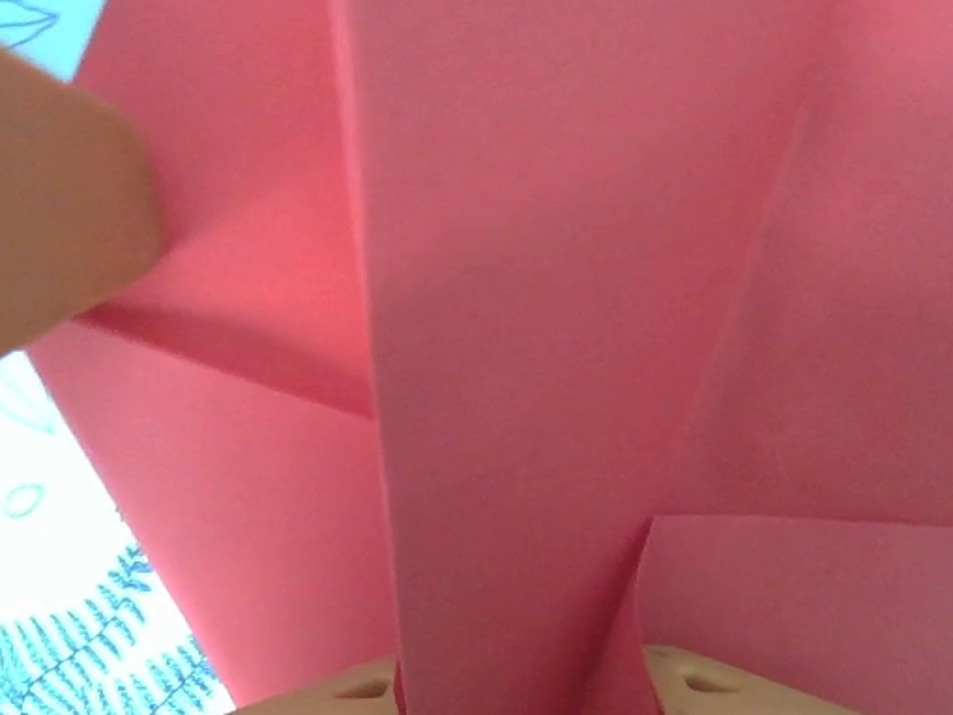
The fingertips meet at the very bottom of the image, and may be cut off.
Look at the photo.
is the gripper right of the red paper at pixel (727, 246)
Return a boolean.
False
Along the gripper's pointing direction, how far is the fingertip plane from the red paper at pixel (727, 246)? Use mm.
6 millimeters ahead.
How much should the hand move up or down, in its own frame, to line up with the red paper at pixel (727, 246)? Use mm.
The gripper should go 55 millimeters up.
